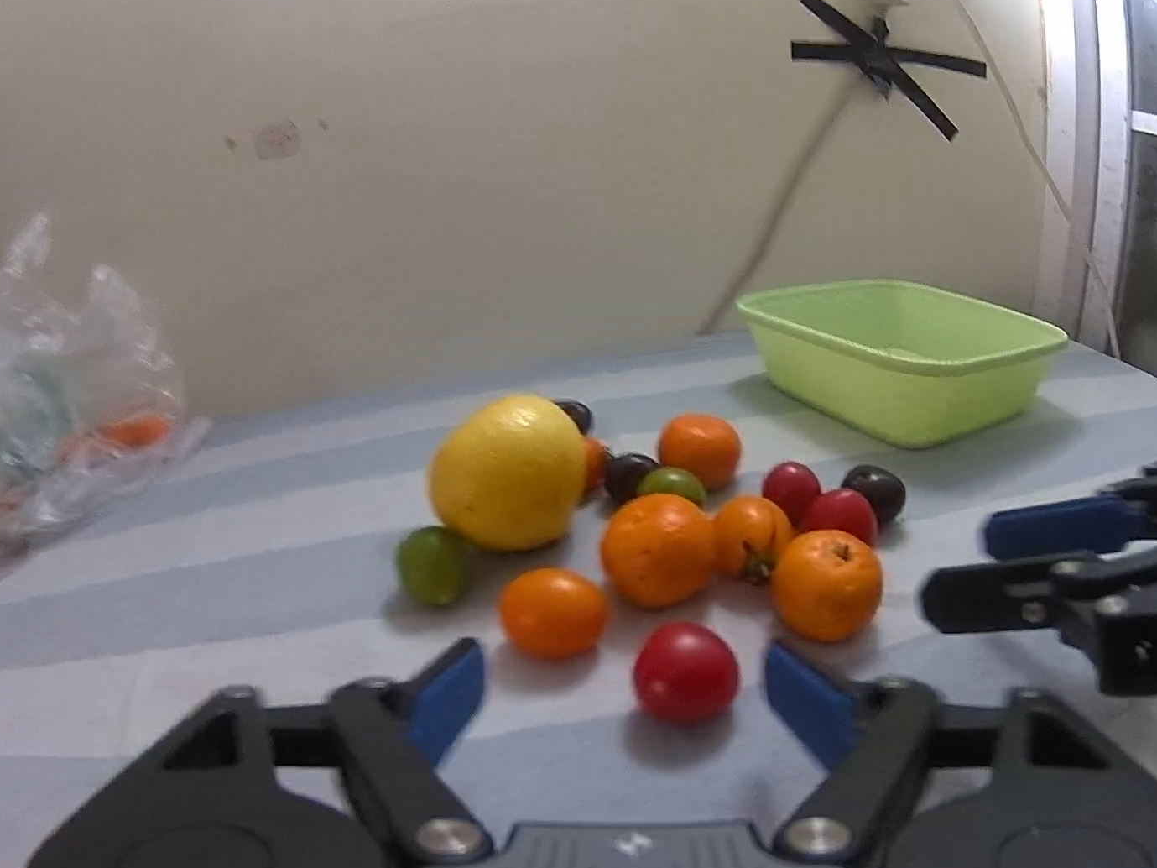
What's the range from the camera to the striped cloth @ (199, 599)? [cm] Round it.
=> Approximately 23 centimeters
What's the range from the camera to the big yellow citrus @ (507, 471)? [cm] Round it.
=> Approximately 22 centimeters
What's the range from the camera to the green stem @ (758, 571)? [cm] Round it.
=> Approximately 21 centimeters
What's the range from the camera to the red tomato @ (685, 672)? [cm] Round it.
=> Approximately 17 centimeters
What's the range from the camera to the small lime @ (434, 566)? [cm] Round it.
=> Approximately 22 centimeters
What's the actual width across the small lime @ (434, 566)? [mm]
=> Approximately 30 millimeters
